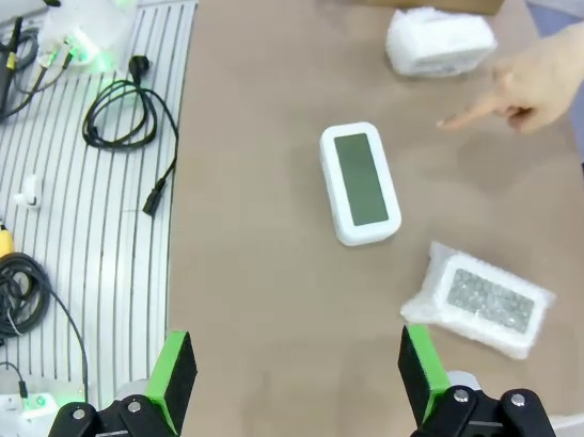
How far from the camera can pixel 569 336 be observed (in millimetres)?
416

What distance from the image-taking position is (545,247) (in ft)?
1.471

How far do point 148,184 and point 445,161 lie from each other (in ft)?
1.516

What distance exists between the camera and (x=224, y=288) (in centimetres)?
44.5

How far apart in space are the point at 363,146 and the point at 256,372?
28.7 centimetres

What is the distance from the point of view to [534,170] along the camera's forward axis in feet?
1.563

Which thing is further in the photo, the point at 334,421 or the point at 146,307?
the point at 146,307

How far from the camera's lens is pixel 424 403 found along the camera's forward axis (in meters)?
0.100

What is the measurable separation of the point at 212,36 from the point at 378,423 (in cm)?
57.5

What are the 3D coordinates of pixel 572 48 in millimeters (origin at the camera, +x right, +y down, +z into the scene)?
(269, -166, 278)

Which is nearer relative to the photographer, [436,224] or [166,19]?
[436,224]

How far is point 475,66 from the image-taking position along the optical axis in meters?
0.498

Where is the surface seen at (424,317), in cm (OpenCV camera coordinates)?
(14.2, 10.5, 39.2)

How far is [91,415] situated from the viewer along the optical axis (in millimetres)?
84

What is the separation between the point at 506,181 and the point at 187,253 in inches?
16.83

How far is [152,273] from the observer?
580 mm

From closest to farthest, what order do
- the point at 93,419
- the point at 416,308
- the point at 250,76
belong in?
the point at 93,419
the point at 416,308
the point at 250,76

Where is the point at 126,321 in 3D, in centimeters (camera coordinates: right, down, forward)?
(-26.1, 16.1, 56.1)

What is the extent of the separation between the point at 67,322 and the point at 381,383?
50.5 cm

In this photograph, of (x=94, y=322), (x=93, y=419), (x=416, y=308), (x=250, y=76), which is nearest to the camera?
(x=93, y=419)

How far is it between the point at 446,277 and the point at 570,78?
245 mm

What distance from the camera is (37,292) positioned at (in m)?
0.566

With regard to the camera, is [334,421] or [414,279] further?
[414,279]
